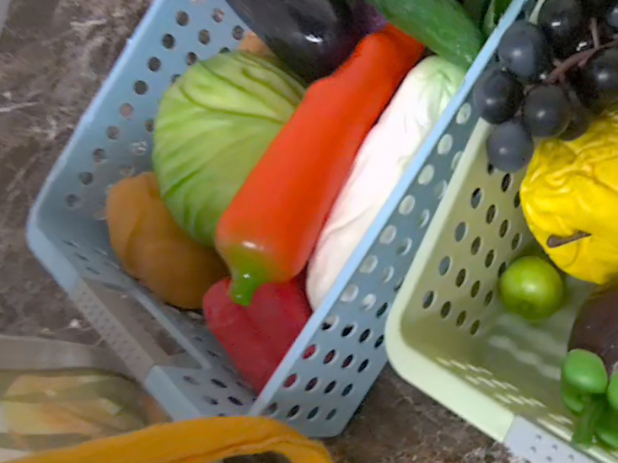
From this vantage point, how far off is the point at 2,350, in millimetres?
289
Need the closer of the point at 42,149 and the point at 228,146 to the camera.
point at 228,146
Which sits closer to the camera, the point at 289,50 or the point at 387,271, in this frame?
point at 387,271
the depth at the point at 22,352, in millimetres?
300
